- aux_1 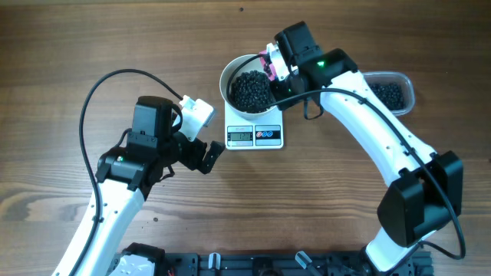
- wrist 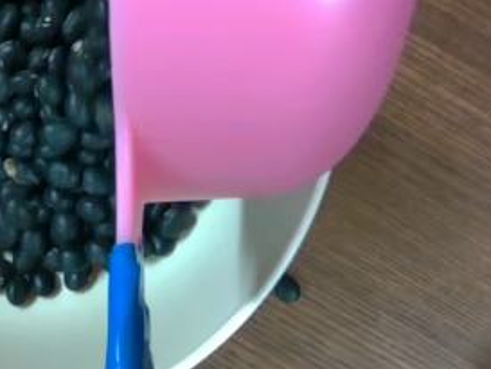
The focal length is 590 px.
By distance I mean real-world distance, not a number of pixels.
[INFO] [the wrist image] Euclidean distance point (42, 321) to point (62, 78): 2.9 in.
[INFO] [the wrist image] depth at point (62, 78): 6.6 in.
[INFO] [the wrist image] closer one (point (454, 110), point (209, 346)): Point (209, 346).
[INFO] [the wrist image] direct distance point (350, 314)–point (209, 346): 4.9 in.
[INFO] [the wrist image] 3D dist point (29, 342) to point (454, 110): 7.3 in.
